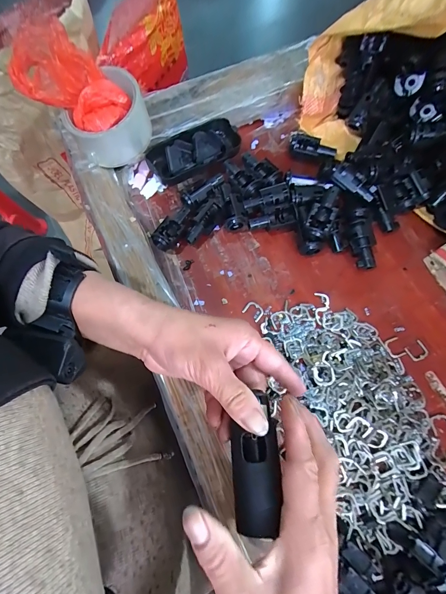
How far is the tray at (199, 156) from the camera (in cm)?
36.1
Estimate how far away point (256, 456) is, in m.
0.179
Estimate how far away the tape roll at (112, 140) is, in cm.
34.0
